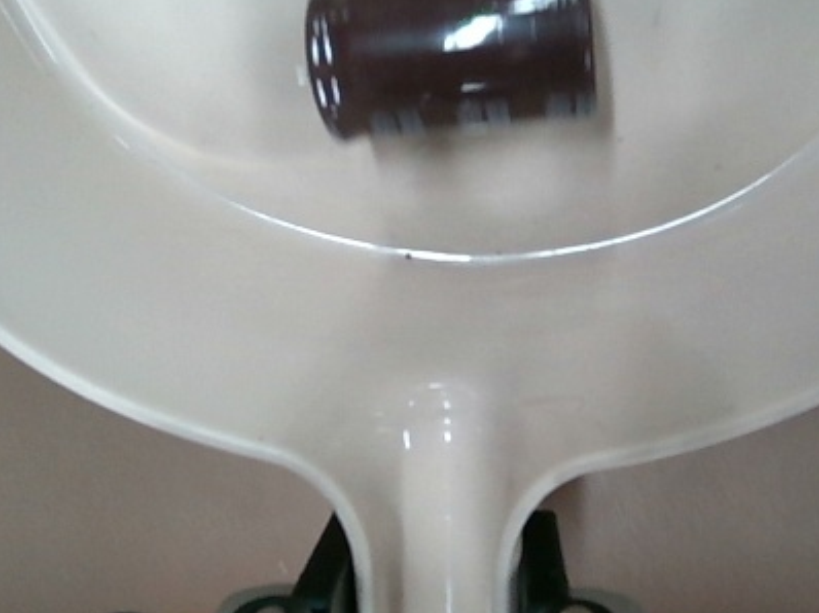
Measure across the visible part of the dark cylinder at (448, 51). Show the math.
Actual span ~ 5.5 cm
Endpoints: (310, 68), (592, 34)
Span in the image = sqrt((592 - 310)**2 + (68 - 34)**2) = 284 px
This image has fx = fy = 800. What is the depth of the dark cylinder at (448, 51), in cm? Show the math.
Depth = focal length * actual span / span in the image = 800 * 5.5 / 284 = 15.5 cm
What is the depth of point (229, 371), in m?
0.142
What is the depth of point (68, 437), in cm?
22.0
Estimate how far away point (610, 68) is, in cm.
16.1
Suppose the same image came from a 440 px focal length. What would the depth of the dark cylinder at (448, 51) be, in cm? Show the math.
Depth = focal length * actual span / span in the image = 440 * 5.5 / 284 = 8.5 cm
